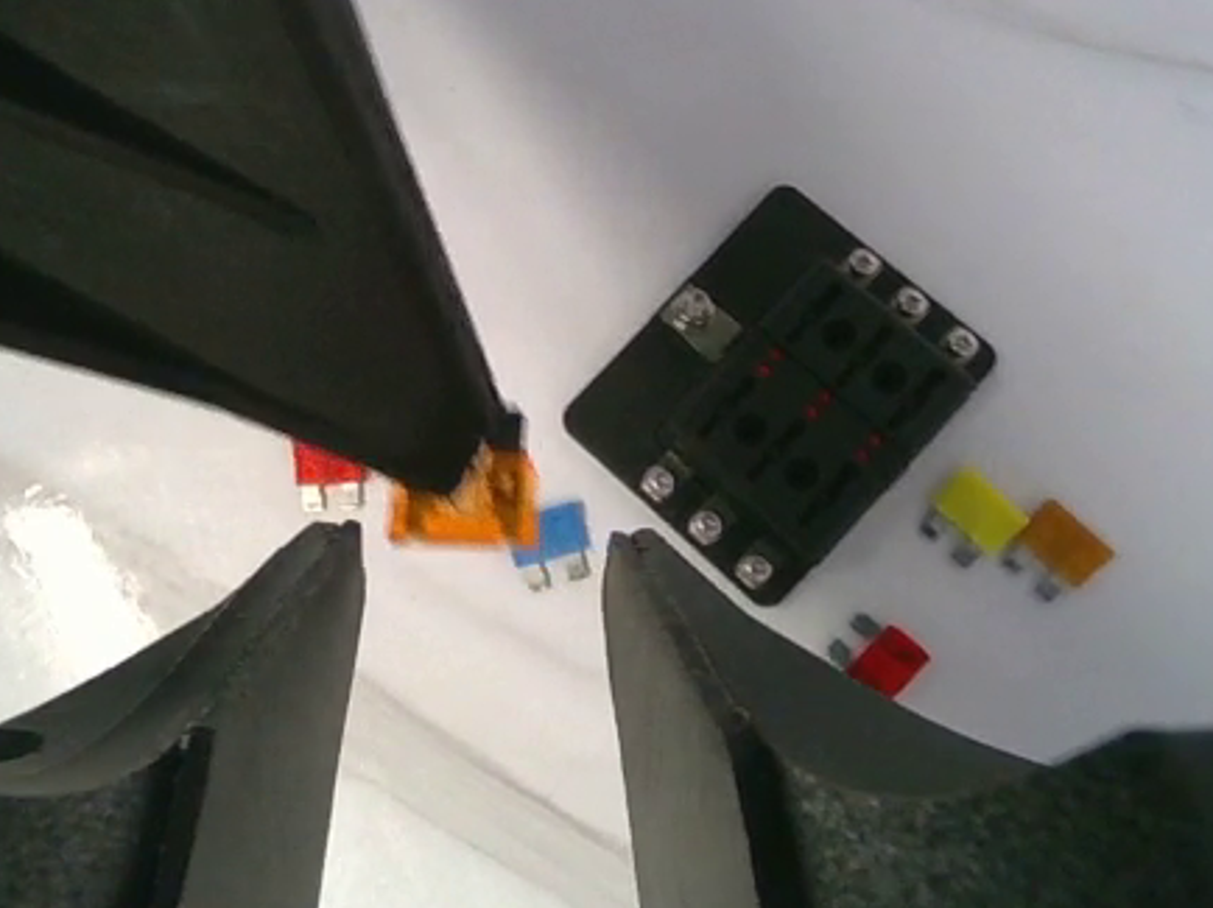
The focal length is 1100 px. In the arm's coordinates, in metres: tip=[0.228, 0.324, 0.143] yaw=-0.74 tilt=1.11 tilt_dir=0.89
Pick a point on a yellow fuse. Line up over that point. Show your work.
Yellow fuse: pixel (971, 507)
Spot straight below the gripper: (460, 550)
Error right in the picture: about 0.102 m
Error up in the picture: about 0.022 m
Picture right, in the arm's axes = (cos(yaw), sin(yaw)) = (cos(-0.74), sin(-0.74)) = (0.738, -0.674)
Picture up, in the arm's axes = (-sin(yaw), cos(yaw)) = (0.674, 0.738)
Move = error right * picture right + error up * picture up = 0.102 * (0.738, -0.674) + 0.022 * (0.674, 0.738) = (0.090, -0.053) m
New position = tip + move = (0.228, 0.324) + (0.090, -0.053) = (0.318, 0.271) m
Distance to move = sqrt(0.090^2 + (-0.053)^2) = 0.104 m
Already lined up (within 0.02 m)? 0.104 >= 0.02, so no
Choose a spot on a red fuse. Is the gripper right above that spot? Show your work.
Red fuse: pixel (322, 481)
Spot straight below the gripper: (460, 550)
Error right in the picture: about -0.057 m
Error up in the picture: about 0.032 m
Picture right, in the arm's axes = (cos(yaw), sin(yaw)) = (cos(-0.74), sin(-0.74)) = (0.738, -0.674)
Picture up, in the arm's axes = (-sin(yaw), cos(yaw)) = (0.674, 0.738)
Move = error right * picture right + error up * picture up = -0.057 * (0.738, -0.674) + 0.032 * (0.674, 0.738) = (-0.020, 0.062) m
New position = tip + move = (0.228, 0.324) + (-0.020, 0.062) = (0.208, 0.386) m
Distance to move = sqrt((-0.020)^2 + 0.062^2) = 0.065 m
Lined up (within 0.02 m)? 0.065 >= 0.02, so no
